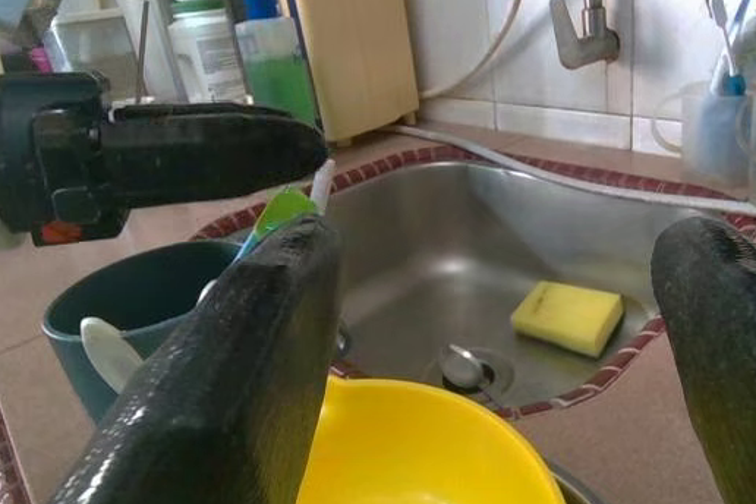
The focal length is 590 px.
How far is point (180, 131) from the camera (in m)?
0.20
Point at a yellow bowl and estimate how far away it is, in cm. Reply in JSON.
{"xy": [419, 482], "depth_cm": 19.9}
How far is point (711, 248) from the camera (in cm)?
8.5
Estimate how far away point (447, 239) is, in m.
0.72
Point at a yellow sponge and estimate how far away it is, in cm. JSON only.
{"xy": [569, 317], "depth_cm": 58.0}
